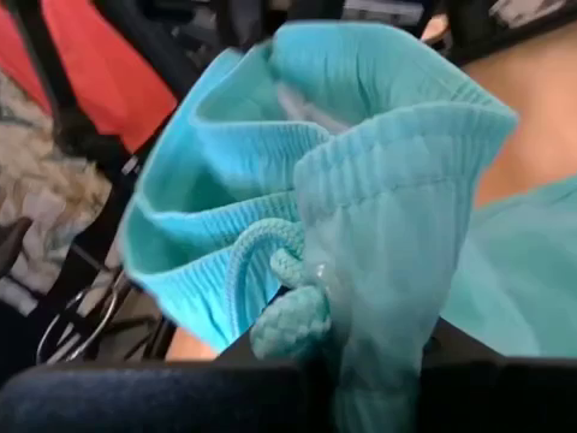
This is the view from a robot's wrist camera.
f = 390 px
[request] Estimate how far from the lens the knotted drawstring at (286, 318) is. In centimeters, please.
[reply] 6.8
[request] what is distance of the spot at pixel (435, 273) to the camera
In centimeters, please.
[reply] 6.5
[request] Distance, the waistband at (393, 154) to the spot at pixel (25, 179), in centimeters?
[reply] 244.5
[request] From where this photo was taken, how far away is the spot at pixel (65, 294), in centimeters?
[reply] 201.1
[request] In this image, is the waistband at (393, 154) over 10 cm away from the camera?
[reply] No.
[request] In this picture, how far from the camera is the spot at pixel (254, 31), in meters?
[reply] 0.219
